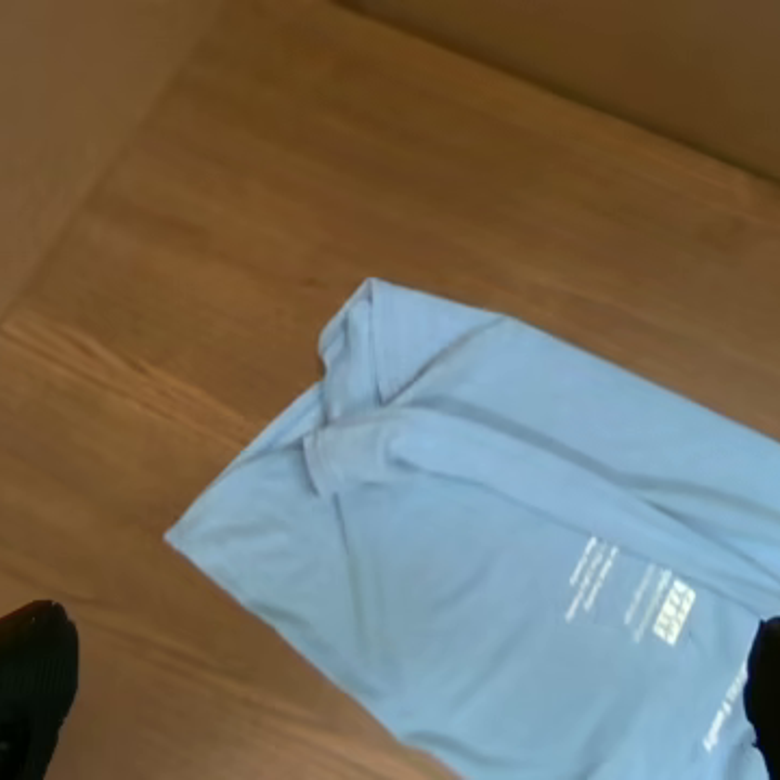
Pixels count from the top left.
Q1. How far must the arm move sideways so the gripper is aligned with the blue shirt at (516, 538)?
(A) 73 mm left
(B) 73 mm right
A1. B

Q2. What is the depth gap between the gripper fingertips and the blue shirt, along the approach direction only?
(A) 344 mm
(B) 661 mm
A2. A

